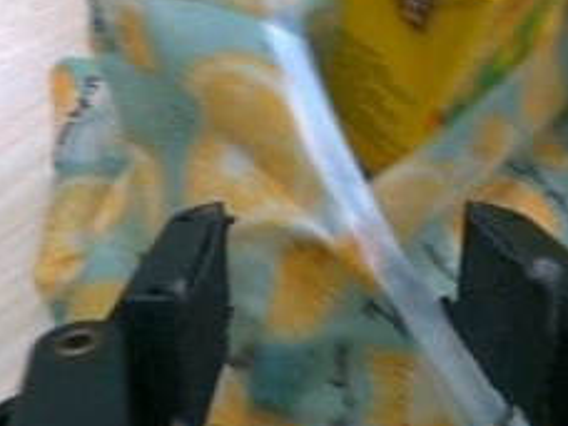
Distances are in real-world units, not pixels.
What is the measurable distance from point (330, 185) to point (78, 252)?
97 millimetres

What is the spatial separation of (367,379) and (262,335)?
0.102ft

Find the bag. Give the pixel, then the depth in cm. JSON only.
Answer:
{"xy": [150, 118], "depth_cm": 15.6}

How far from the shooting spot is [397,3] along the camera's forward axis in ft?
0.466

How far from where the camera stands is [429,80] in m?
0.149

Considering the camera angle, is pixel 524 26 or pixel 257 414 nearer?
pixel 257 414

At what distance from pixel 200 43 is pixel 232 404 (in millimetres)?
92

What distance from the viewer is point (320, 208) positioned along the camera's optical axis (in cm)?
12.6

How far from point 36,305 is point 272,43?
0.126 metres

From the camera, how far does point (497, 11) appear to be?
0.430ft

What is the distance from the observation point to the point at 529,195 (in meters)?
0.219

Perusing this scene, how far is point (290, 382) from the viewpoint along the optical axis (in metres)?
0.136

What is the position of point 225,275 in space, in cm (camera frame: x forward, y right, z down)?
(9.6, -1.0, 1.1)

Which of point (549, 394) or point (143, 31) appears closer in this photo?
point (549, 394)

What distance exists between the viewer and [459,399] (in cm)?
9.4

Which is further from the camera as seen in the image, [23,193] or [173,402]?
[23,193]

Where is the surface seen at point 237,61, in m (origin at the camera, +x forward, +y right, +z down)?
(0.136, -0.011, -0.038)

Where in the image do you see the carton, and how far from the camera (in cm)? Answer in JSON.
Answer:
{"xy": [449, 18], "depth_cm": 13.5}

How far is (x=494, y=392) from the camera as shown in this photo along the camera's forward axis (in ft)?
0.311
